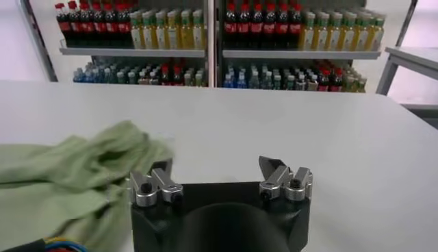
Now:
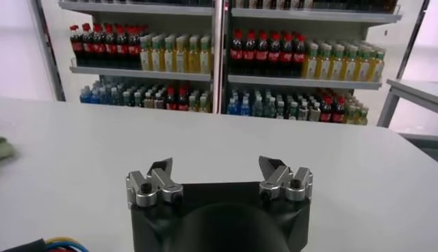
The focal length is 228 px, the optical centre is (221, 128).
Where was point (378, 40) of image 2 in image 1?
[377, 6]
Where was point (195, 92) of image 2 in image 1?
[190, 70]
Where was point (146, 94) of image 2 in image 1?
[140, 74]
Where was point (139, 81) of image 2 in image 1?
[132, 61]
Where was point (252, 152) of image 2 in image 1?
[245, 123]
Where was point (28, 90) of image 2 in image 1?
[20, 75]
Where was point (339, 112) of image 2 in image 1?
[336, 84]
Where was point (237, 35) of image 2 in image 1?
[231, 7]
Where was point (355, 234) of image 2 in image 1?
[344, 195]
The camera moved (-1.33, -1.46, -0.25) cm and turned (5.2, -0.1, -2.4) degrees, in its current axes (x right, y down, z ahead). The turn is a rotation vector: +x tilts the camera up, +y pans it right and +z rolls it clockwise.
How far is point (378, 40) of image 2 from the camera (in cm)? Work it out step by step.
Same point in image 1: (377, 6)
Lens distortion: small
Corrected for the turn = (377, 6) rotated by (-5.2, 0.1, 2.4) degrees = (375, 38)
Disparity in x = 375 − 378 = -3 px, too small to triangulate
Depth by eye ≈ 136.0 cm
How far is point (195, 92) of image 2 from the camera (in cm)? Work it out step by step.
Same point in image 1: (190, 70)
Lens distortion: small
Corrected for the turn = (190, 70) rotated by (-5.2, 0.1, 2.4) degrees = (193, 90)
Disparity in x = 193 − 195 = -2 px, too small to triangulate
Depth by eye ≈ 149.9 cm
